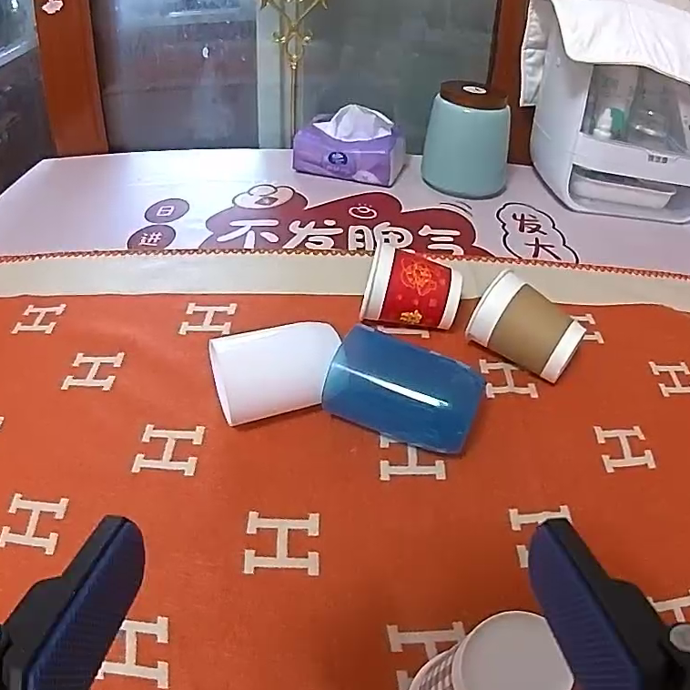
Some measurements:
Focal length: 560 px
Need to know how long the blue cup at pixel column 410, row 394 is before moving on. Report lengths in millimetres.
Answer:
About 101 millimetres
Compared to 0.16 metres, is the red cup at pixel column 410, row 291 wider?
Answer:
No
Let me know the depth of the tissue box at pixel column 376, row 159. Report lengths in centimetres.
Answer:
About 68.4 centimetres
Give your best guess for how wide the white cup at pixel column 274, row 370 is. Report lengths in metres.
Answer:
About 0.081 metres
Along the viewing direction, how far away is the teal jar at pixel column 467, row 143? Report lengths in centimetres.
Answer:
About 64.3 centimetres
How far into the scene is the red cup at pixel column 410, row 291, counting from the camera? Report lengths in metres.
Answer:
About 0.456 metres
